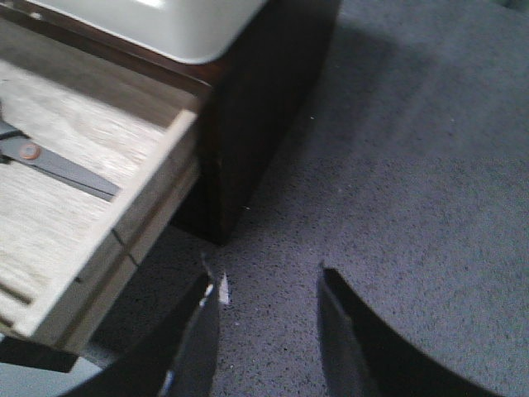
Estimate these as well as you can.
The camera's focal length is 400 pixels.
Gripper fingertips to the scissors seen at column 17, row 146, straight line: at most 13 inches? Write 1 for yes and 0 for no.
1

State whether the drawer seen at column 92, row 99 appears to the left or right of the gripper in the photo.
left

Is a 6 inches forward movement of the gripper going to undershoot the drawer seen at column 92, row 99 with the fingertips? Write 1 for yes and 0 for no.
1

